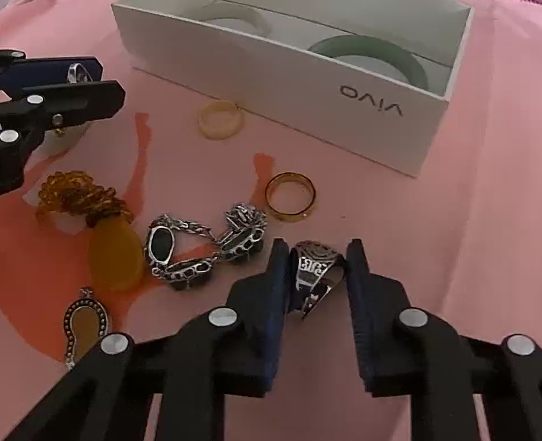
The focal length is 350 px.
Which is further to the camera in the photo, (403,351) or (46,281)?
(46,281)

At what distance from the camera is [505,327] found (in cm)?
11.0

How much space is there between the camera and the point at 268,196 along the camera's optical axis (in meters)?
0.148

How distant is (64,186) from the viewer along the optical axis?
0.141 meters

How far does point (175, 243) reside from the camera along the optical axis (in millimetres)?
141

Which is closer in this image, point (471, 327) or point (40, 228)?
point (471, 327)

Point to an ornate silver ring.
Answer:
(316, 268)

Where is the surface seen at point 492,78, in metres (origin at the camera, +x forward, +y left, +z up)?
(0.173, -0.136, 0.084)

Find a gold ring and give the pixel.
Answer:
(291, 194)

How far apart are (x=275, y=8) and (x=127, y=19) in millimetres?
104

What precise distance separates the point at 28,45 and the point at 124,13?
0.552 feet

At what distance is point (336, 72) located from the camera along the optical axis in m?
0.122

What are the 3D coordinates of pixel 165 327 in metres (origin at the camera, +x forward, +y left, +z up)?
(0.125, 0.040, -0.041)

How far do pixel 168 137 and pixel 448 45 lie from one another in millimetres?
166

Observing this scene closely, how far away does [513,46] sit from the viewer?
189 millimetres

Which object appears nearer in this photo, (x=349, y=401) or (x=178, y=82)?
(x=349, y=401)

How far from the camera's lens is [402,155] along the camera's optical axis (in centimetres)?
13.9

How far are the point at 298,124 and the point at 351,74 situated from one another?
0.044 m

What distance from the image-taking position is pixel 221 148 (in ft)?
0.533
